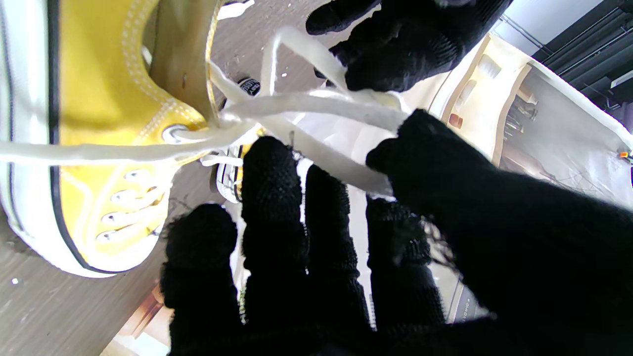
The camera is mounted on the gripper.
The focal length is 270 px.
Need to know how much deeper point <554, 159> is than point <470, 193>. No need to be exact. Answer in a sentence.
I'd say 28 inches.
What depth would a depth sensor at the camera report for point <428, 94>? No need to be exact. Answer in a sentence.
Point <428, 94> sits about 28 inches away.
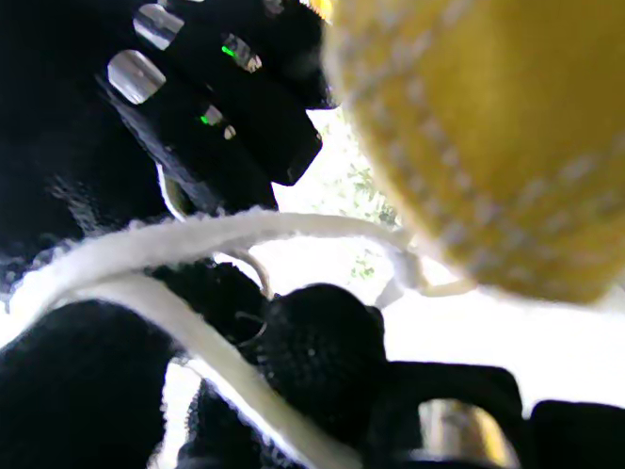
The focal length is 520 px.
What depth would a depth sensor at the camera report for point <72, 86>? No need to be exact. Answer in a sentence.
Point <72, 86> sits about 5 inches away.
